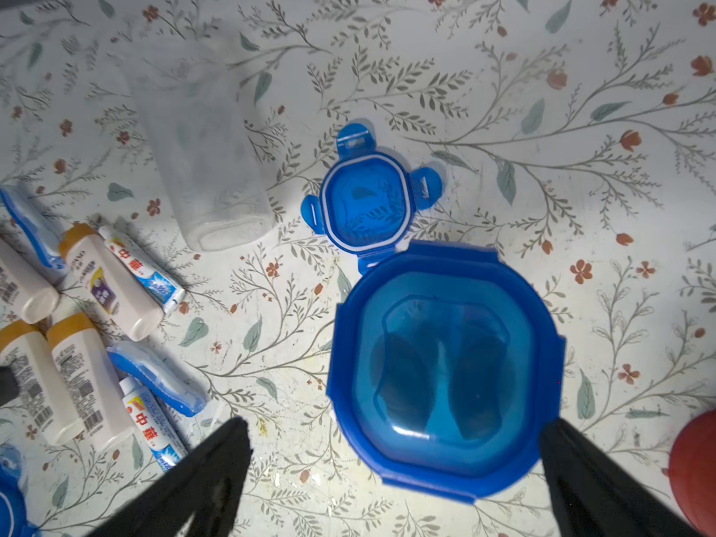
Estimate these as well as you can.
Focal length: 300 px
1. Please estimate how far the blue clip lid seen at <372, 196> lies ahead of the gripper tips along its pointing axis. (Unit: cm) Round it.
That'd be 21 cm.
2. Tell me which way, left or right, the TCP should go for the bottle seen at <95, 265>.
Left.
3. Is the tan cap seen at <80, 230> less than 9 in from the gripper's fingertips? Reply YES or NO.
NO
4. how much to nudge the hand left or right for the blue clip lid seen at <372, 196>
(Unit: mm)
It comes to 27 mm to the left.
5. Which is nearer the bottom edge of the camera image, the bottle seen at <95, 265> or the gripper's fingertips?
The gripper's fingertips are nearer the bottom of the camera image than the bottle seen at <95, 265>.
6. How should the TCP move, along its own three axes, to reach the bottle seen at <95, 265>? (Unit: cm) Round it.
Go 29 cm to the left, 4 cm down and 18 cm forward.
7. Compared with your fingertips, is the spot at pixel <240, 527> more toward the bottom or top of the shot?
The spot at pixel <240, 527> is nearer the bottom of the shot than the fingertips.
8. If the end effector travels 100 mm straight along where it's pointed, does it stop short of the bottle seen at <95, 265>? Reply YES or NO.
YES
